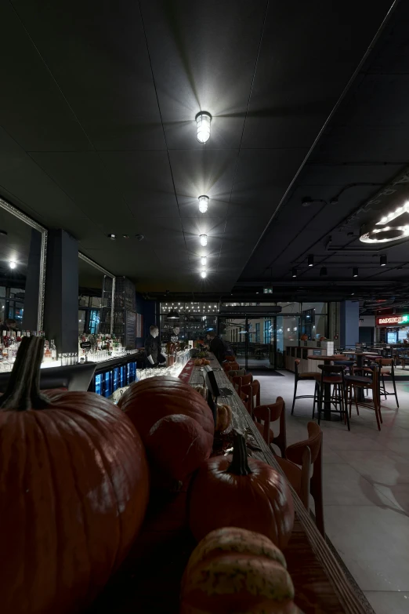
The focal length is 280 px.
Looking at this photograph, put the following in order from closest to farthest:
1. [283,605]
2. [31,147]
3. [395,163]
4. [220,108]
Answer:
[283,605], [220,108], [31,147], [395,163]

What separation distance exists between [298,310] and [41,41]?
51.6 feet

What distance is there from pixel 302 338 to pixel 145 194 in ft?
36.3

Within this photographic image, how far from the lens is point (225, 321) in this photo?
1691 centimetres

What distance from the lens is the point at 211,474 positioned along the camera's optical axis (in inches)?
18.5

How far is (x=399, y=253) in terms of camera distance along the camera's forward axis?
8609 mm

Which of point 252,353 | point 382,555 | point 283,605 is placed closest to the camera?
point 283,605

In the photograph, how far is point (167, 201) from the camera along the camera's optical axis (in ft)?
13.8

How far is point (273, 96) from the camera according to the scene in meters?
2.38

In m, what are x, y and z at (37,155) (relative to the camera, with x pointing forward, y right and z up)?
(3.14, -1.85, 1.68)

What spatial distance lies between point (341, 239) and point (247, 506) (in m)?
8.19

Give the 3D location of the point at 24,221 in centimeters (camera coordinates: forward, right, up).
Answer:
(481, -305, 145)

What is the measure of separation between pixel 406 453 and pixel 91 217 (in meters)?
5.84

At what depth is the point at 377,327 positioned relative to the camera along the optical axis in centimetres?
2569

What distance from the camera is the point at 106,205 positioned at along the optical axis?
4.34 meters

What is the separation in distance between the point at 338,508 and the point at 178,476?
9.46ft

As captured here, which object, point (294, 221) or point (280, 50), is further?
point (294, 221)

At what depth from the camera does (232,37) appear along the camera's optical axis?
1.93 meters

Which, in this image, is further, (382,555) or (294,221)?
(294,221)

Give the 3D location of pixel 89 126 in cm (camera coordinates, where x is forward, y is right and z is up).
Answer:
(271, -109, 172)

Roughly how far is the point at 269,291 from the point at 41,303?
29.3 ft

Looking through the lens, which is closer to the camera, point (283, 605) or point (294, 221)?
point (283, 605)

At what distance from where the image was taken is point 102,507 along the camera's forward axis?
329 mm
